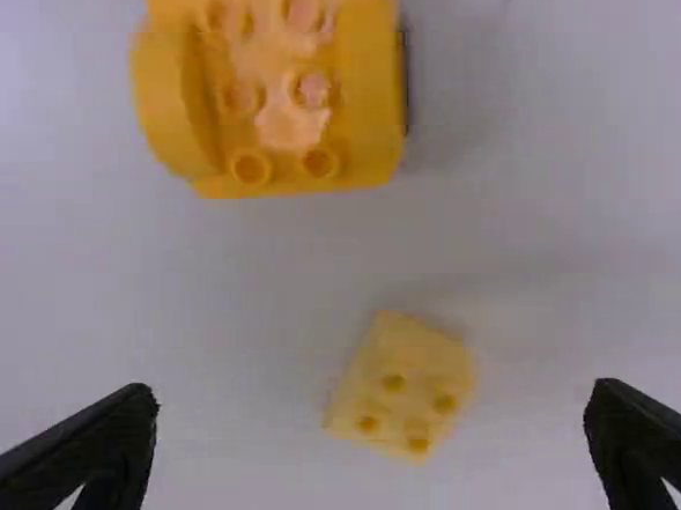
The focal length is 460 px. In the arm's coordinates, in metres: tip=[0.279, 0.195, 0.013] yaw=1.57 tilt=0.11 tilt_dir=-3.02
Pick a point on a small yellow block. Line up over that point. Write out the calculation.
Small yellow block: pixel (401, 390)
Where the gripper would land: (376, 302)
Error right in the image ≈ 0.007 m
Error up in the image ≈ -0.020 m
Image right, in the arm's axes = (cos(yaw), sin(yaw)) = (cos(1.57), sin(1.57)) = (0.001, 1.000)
Image up, in the arm's axes = (-sin(yaw), cos(yaw)) = (-1.000, 0.001)
Move = error right × image right + error up × image up = 0.007 × (0.001, 1.000) + (-0.020) × (-1.000, 0.001) = (0.020, 0.007) m
Goal = tip + move = (0.279, 0.195) + (0.020, 0.007) = (0.299, 0.202) m
Distance to move = √(0.020² + 0.007²) = 0.021 m
Lined up before the move (within 0.02 m)? 0.021 ≥ 0.02, so no
